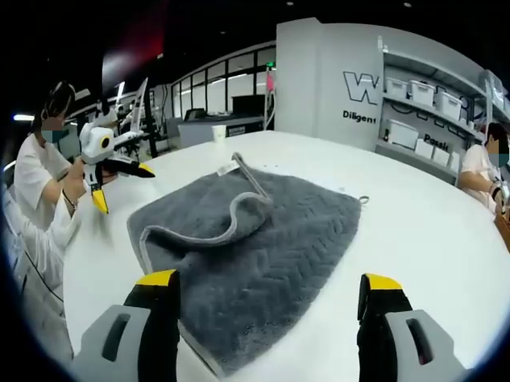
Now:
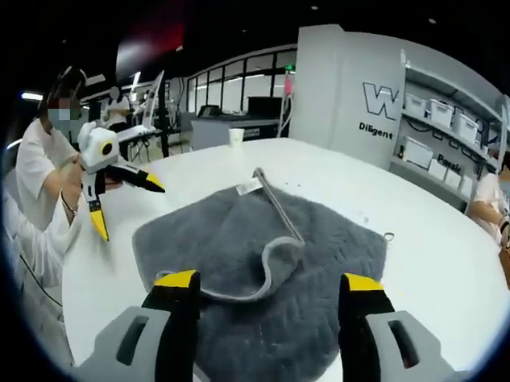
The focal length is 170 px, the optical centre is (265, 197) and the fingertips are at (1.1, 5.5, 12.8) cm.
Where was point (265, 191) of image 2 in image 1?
[242, 170]
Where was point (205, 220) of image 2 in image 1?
[189, 198]
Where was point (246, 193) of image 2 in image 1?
[226, 173]
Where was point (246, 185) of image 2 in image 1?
[225, 167]
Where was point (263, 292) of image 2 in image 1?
[229, 235]
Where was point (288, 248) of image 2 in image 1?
[254, 202]
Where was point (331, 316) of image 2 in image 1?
[302, 265]
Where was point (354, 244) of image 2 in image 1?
[324, 205]
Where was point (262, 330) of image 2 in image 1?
[233, 277]
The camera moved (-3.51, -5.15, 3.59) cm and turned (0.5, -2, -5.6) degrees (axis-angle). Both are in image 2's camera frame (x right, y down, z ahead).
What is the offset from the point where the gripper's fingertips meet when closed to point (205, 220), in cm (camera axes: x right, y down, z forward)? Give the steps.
Same point in image 1: (189, 198)
Lens distortion: small
With the camera's turn undone = (189, 198) rotated by (-0.5, 2, 5.6) degrees = (196, 192)
Parallax in y = 192 − 220 = -28 px
Pixels from centre = 192 − 197 = -5 px
Depth = (focal length × move down − pixels from centre × move ahead) / parallax = (170 × (-5.15) − (-5) × 3.59) / (-28) = (-875.5 − (-17.95)) / (-28) = -857.55 / (-28) = 30.6 cm
Right of the camera ≈ -11.3 cm
Down from the camera ≈ 4.4 cm
From the fingertips = (right, down, depth) − fingertips = (-11.3, 4.4, 30.6) − (1.1, 5.5, 12.8) = (-12.4, -1.1, 17.8) cm
Would the fingertips close on that exact spot? no
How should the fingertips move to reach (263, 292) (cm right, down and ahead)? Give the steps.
Same point in image 1: (229, 235)
Lens distortion: too large to triangulate
Estimated depth ≈ 13.9 cm
Right of the camera ≈ -0.2 cm
Down from the camera ≈ 8.8 cm
From the fingertips = (right, down, depth) − fingertips = (-0.2, 8.8, 13.9) − (1.1, 5.5, 12.8) = (-1.3, 3.3, 1.1) cm
Would the fingertips close on that exact spot? no
